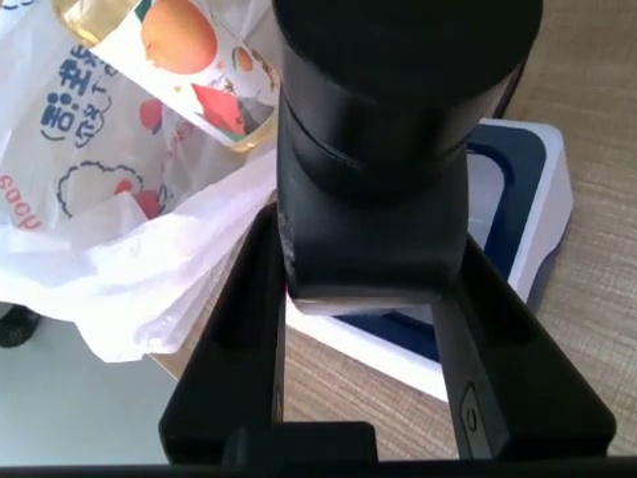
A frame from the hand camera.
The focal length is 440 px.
Q1. Tell me whether the surface at (100,171) is closer to the camera than the surface at (149,324).
A1. Nope

Q2. Estimate the camera's range to the surface at (406,268). In centimetres, please. Number only.
A2. 8.8

Q3. For this image, determine the depth of the surface at (187,100). In centimetres, please. Number only.
A3. 27.0

Q4. At what distance from the camera does the surface at (503,153) appear (centimetres)? Number only.
A4. 14.6

